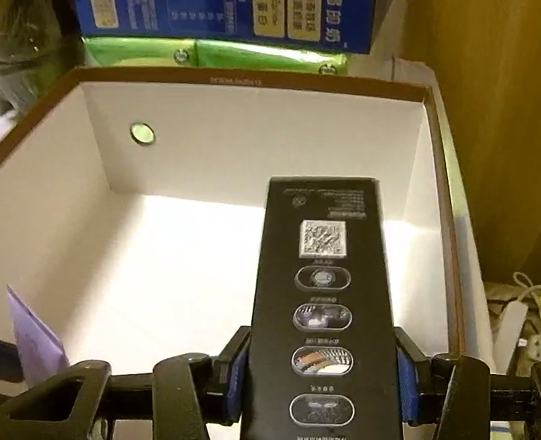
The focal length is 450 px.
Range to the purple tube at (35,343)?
around 165 mm
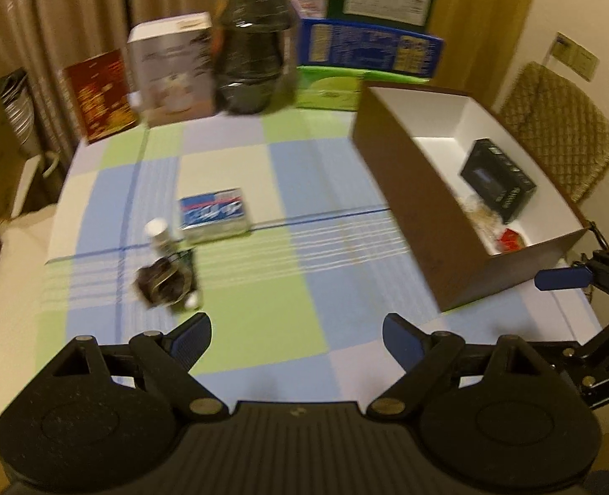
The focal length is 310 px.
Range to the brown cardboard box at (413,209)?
around 373 mm
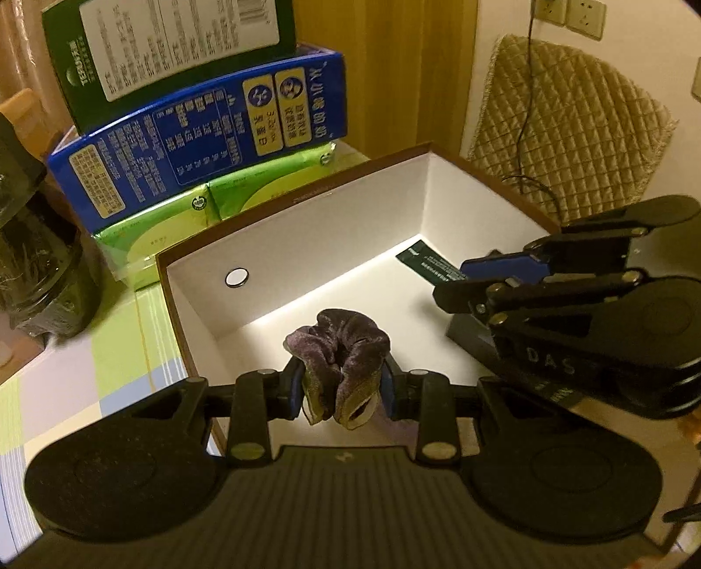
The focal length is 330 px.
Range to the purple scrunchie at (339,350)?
around 139 mm
